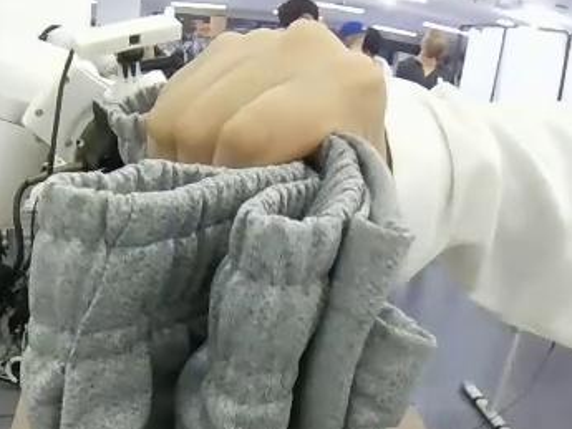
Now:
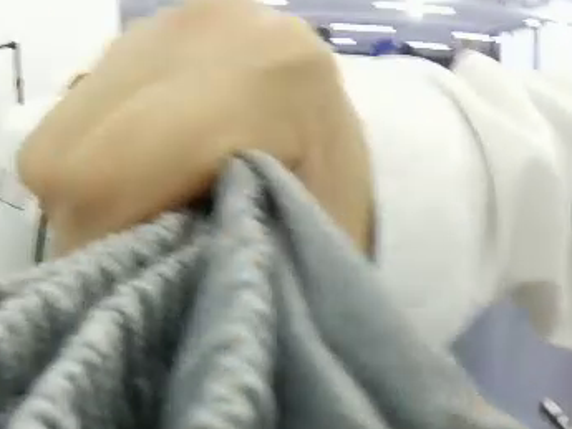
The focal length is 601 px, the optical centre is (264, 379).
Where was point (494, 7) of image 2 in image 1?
[468, 3]
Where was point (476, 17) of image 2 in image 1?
[449, 10]
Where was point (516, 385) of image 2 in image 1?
[442, 368]
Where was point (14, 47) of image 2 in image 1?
out of view
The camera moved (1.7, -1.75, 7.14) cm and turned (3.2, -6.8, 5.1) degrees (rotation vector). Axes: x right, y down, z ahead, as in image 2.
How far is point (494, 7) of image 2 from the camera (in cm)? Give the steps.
In image 1: (468, 3)
Lens distortion: too large to triangulate
Estimated depth ≈ 475.0 cm
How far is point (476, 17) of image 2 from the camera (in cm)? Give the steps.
In image 1: (449, 10)
Lens distortion: too large to triangulate
Estimated depth ≈ 507.0 cm
